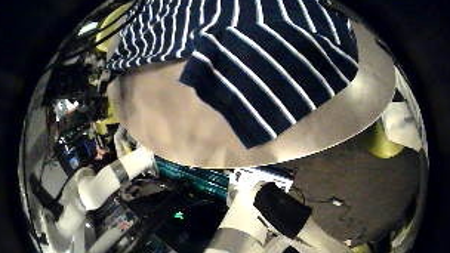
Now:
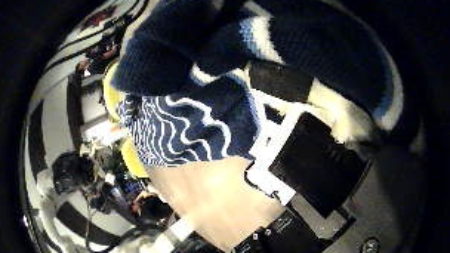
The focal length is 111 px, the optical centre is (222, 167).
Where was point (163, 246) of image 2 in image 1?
[106, 182]
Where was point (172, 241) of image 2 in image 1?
[117, 176]
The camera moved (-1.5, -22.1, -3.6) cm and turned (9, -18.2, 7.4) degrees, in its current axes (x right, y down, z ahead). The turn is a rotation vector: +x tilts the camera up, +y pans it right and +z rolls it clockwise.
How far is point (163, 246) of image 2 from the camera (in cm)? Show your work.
Same point in image 1: (106, 182)
Lens distortion: too large to triangulate
Depth by eye ≈ 40.3 cm
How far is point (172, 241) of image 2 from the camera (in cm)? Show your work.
Same point in image 1: (117, 176)
Lens distortion: too large to triangulate
Depth by eye ≈ 43.2 cm
